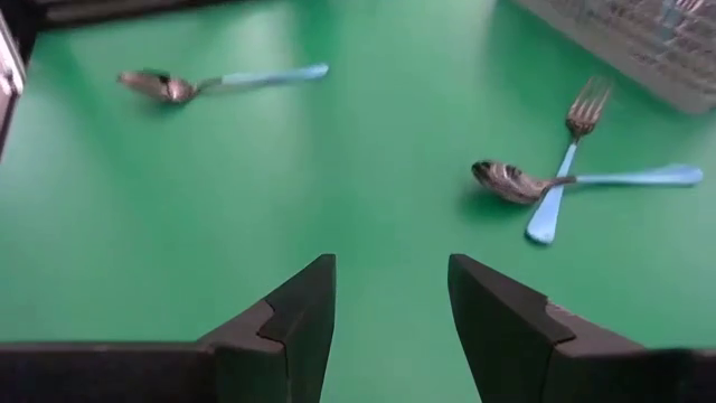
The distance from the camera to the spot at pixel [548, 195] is 28.2 centimeters.
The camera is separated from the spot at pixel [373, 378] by 20.6 centimeters.
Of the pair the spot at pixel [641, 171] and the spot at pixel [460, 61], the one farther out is the spot at pixel [460, 61].
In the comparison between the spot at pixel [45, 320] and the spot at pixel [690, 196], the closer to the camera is the spot at pixel [45, 320].
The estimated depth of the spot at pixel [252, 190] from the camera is 28.8 centimeters.
